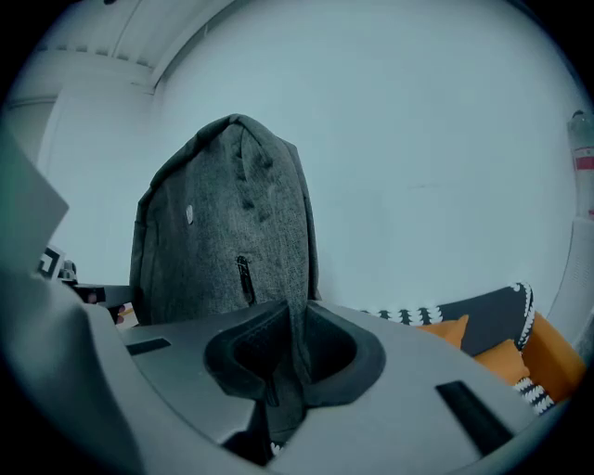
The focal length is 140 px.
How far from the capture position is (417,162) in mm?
294

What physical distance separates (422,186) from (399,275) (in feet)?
0.865

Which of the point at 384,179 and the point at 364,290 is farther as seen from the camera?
the point at 364,290

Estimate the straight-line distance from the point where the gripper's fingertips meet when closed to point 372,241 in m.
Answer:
0.355

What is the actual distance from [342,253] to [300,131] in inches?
16.49

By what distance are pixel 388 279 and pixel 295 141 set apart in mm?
525

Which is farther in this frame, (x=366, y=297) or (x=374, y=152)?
(x=366, y=297)

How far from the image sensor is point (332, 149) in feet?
1.237

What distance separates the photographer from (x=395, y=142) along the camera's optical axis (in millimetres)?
306

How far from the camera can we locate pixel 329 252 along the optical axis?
1.428ft

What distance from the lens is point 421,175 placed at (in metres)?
0.295

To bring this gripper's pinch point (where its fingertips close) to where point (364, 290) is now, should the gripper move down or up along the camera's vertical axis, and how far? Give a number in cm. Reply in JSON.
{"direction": "down", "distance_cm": 12.9}

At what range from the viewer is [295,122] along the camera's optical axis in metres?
0.399

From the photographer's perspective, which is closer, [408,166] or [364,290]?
[408,166]

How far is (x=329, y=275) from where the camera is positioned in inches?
17.50

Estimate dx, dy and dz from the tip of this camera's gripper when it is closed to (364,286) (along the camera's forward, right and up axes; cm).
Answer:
(29.5, 21.9, -11.2)

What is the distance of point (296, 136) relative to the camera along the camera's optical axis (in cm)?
40.9

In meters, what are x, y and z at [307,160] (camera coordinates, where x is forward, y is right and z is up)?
(0.411, 0.035, 0.232)

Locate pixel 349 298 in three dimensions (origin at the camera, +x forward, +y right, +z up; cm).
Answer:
(42.6, 17.5, -21.5)

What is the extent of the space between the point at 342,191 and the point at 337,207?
1.90 inches

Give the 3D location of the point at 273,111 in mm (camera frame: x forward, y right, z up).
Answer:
(416, -85, 447)

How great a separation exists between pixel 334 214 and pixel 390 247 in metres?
0.189

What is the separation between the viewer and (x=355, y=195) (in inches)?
14.88

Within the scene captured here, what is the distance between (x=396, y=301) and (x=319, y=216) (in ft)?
1.200

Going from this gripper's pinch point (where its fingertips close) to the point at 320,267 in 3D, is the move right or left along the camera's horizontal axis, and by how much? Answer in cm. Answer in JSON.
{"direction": "right", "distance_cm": 8.6}
